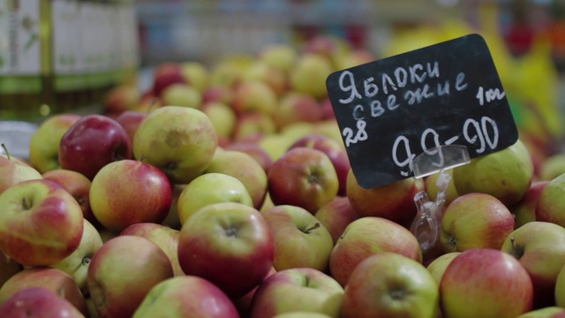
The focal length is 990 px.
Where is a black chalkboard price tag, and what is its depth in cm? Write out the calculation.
Location: (419, 108)
Endpoints: (340, 129), (502, 88)
Size in the image = √((502 - 340)² + (129 - 88)²) = 167 px
True size ≈ 12.3 cm
Depth = focal length · true size / size in the image = 990 · 12.3 / 167 = 72.9 cm
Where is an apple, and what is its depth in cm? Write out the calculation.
Location: (370, 245)
Endpoints: (329, 257), (410, 232)
Size in the image = √((410 - 329)² + (257 - 232)²) = 85 px
True size ≈ 5.7 cm
Depth = focal length · true size / size in the image = 990 · 5.7 / 85 = 66.4 cm
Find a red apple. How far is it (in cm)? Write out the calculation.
Location: (227, 246)
Endpoints: (183, 225), (271, 267)
Size in the image = √((271 - 183)² + (267 - 225)²) = 98 px
True size ≈ 5.9 cm
Depth = focal length · true size / size in the image = 990 · 5.9 / 98 = 59.6 cm
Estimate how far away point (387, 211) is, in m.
0.722
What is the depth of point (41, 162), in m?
0.784
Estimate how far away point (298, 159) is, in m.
0.763
